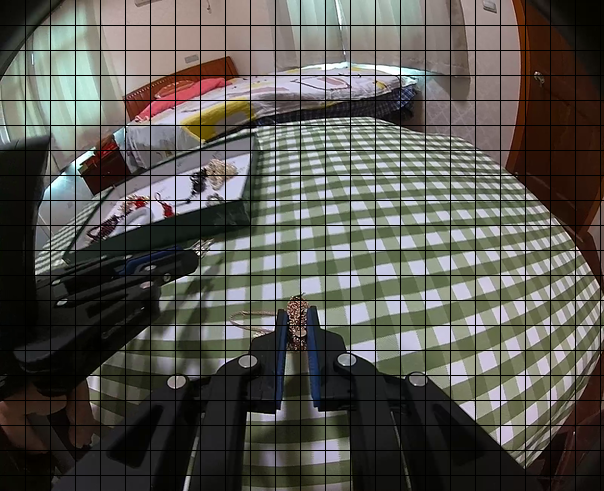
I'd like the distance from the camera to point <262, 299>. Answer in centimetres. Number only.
16.9
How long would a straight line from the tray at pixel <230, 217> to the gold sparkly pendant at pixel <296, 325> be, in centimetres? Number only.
13.5
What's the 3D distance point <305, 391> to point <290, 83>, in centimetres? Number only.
103.4
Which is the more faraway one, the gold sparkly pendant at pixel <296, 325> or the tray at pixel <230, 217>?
tray
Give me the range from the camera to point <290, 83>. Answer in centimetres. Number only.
76.0
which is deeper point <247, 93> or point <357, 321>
point <247, 93>
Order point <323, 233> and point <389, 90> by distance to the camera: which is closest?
point <323, 233>
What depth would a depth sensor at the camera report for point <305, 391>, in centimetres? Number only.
12.0
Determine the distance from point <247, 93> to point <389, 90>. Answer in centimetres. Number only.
80.3
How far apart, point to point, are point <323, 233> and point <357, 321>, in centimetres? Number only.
8.9
